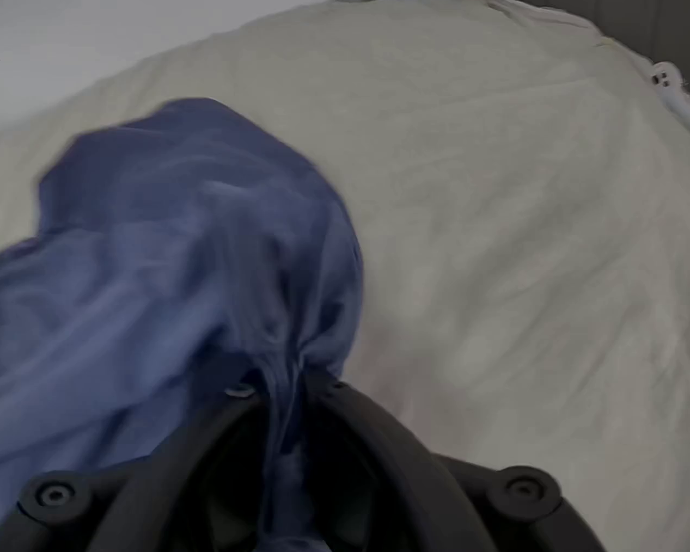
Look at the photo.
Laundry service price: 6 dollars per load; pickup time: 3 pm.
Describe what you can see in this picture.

A black gripper is holding a crumpled blue cloth over a pale, wrinkled fabric surface.

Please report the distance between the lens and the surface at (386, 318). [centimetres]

about 13.1 centimetres

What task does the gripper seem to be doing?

It seems to be picking up or moving a piece of blue fabric.

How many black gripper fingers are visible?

There are two black gripper fingers.

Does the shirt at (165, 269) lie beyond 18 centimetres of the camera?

nope

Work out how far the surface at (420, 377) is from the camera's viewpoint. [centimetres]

about 11.7 centimetres

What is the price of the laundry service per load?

6 dollars per load

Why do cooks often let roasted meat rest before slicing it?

Resting helps the meat keep more of its juices when it is cut.

